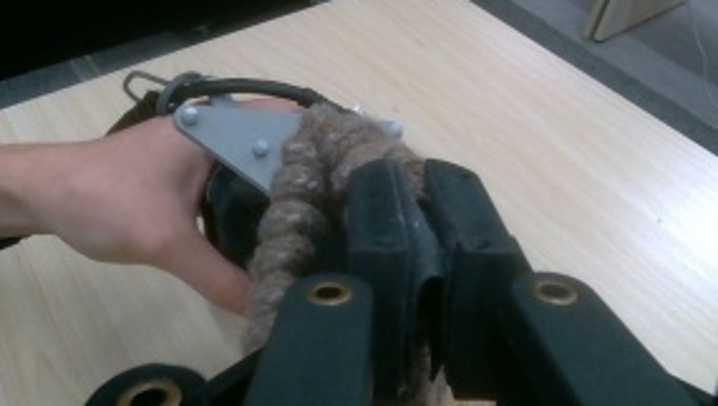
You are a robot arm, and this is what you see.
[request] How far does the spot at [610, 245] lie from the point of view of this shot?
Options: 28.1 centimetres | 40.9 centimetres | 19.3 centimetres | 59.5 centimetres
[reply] 40.9 centimetres
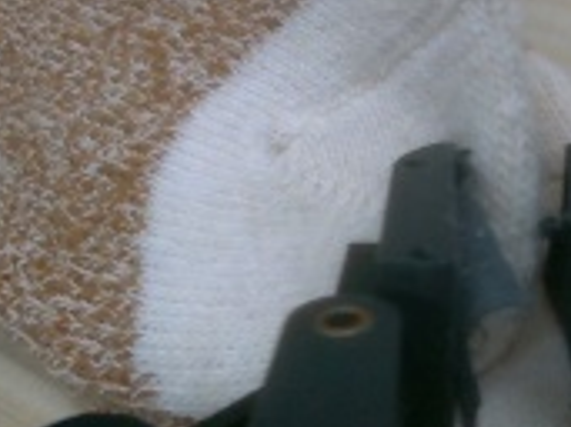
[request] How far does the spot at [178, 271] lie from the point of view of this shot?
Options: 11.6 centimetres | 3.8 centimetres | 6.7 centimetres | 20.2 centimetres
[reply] 11.6 centimetres
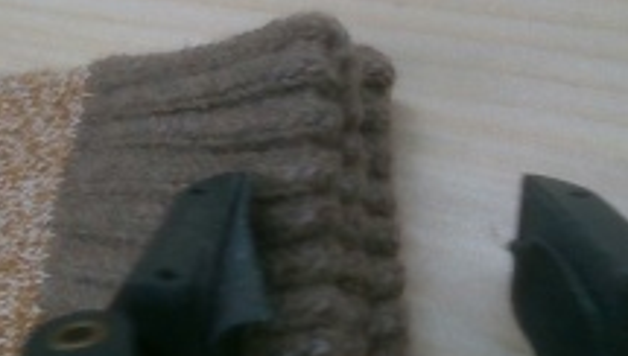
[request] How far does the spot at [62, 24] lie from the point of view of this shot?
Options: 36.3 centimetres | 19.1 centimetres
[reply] 19.1 centimetres
